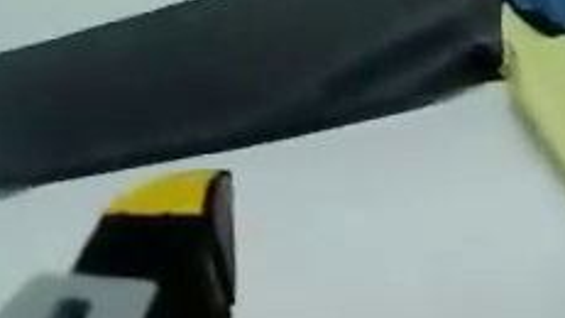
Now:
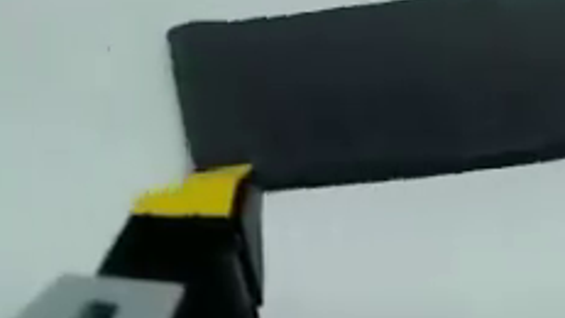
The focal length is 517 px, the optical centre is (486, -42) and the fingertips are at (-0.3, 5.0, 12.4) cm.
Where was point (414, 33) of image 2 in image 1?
[179, 34]
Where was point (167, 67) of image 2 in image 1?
out of view
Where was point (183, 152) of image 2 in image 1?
out of view
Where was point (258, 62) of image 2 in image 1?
[41, 80]
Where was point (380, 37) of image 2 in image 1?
[150, 43]
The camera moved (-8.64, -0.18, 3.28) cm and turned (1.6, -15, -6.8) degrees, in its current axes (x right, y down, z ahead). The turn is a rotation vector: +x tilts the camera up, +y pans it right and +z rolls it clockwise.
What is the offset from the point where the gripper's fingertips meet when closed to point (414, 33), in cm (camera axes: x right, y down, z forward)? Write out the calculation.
Same point in image 1: (179, 34)
Lens distortion: too large to triangulate
Depth ≈ 24.9 cm
Right of the camera = (x − centre x) × depth ÷ focal length = (414 − 486) × 24.9 ÷ 517 = -3.5 cm
Down from the camera = (y − centre y) × depth ÷ focal length = (33 − (-42)) × 24.9 ÷ 517 = 3.6 cm
From the fingertips = (right, down, depth) − fingertips = (-3.5, 3.6, 24.9) − (-0.3, 5.0, 12.4) = (-3.2, -1.4, 12.5) cm
Would closing now pinch that exact spot? no
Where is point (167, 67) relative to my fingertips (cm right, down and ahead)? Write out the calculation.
Same point in image 1: out of view, so can't triangulate
Depth ≈ 18.9 cm
Right of the camera ≈ -13.8 cm
Down from the camera ≈ 4.7 cm
From the fingertips = (right, down, depth) − fingertips = (-13.8, 4.7, 18.9) − (-0.3, 5.0, 12.4) = (-13.5, -0.3, 6.5) cm
Would closing now pinch that exact spot? no
